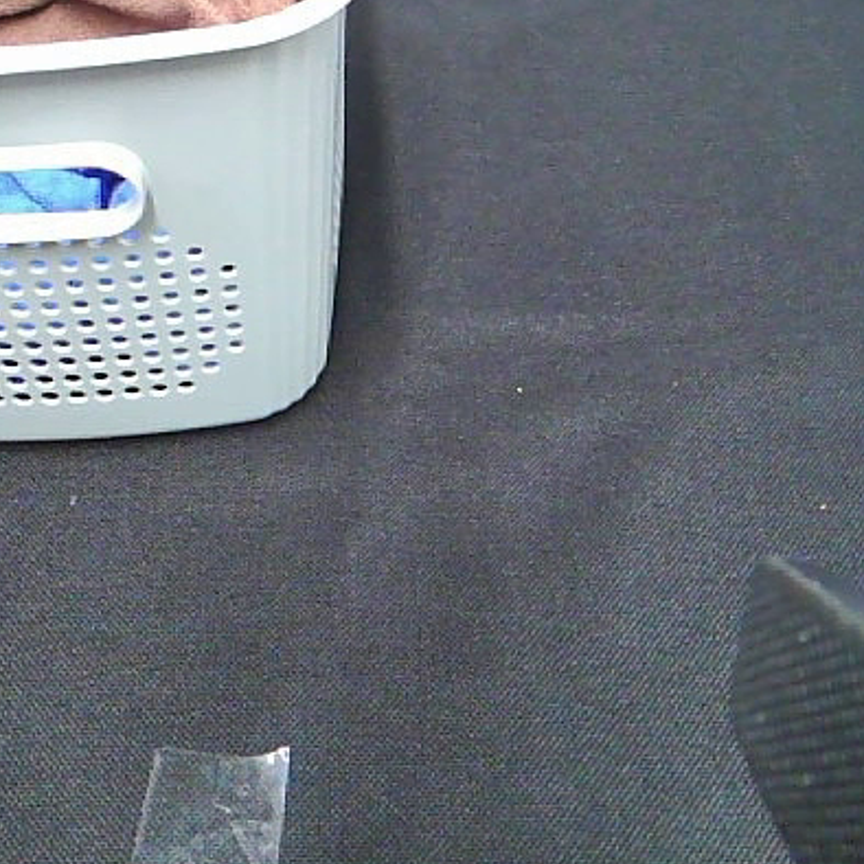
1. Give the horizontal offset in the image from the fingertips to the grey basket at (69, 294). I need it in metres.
Close to 0.084 metres left.
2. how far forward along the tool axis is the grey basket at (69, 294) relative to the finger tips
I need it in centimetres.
Roughly 24.8 centimetres.
